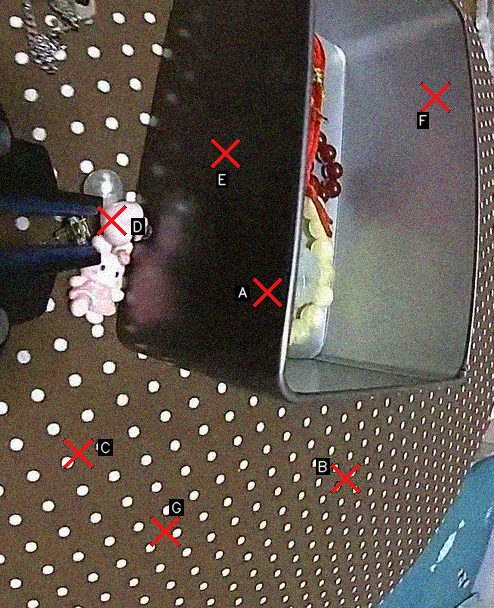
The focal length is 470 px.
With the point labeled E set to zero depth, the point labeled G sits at 5.1 cm.
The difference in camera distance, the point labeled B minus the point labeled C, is 9.1 cm.
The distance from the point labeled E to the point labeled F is 10.5 cm.
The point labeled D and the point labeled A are 5.7 cm apart.
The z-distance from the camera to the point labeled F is 15.8 cm.
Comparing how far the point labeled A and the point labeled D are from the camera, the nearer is the point labeled A.
